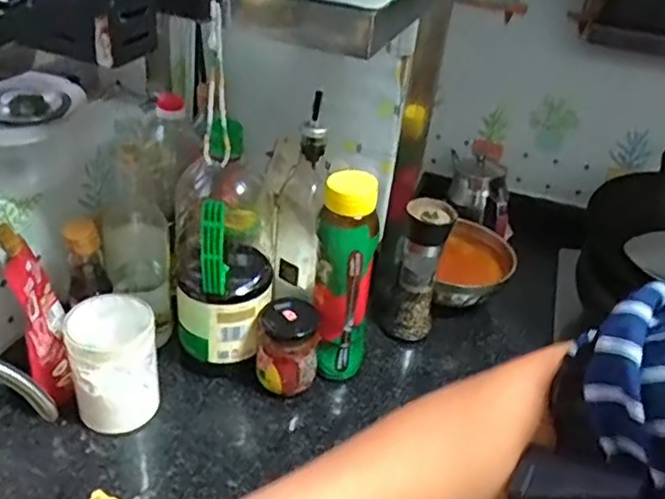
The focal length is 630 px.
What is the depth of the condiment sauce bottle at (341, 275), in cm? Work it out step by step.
Edges: (351, 168), (340, 381)
Real span ≈ 23.7 cm
Span in the image = √((351 - 340)² + (381 - 168)²) = 213 px
Distance = focal length × real span / span in the image = 630 × 23.7 / 213 = 70.1 cm
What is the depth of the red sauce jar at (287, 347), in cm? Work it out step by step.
Edges: (290, 297), (285, 397)
Real span ≈ 11.3 cm
Span in the image = √((290 - 285)² + (397 - 297)²) = 100 px
Distance = focal length × real span / span in the image = 630 × 11.3 / 100 = 71.2 cm
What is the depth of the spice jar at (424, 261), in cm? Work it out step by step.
Edges: (434, 198), (403, 341)
Real span ≈ 18.5 cm
Span in the image = √((434 - 403)² + (341 - 198)²) = 146 px
Distance = focal length × real span / span in the image = 630 × 18.5 / 146 = 79.8 cm
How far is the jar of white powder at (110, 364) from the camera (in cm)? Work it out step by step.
Edges: (107, 294), (116, 435)
Real span ≈ 14.6 cm
Span in the image = √((116 - 107)² + (435 - 294)²) = 141 px
Distance = focal length × real span / span in the image = 630 × 14.6 / 141 = 65.2 cm
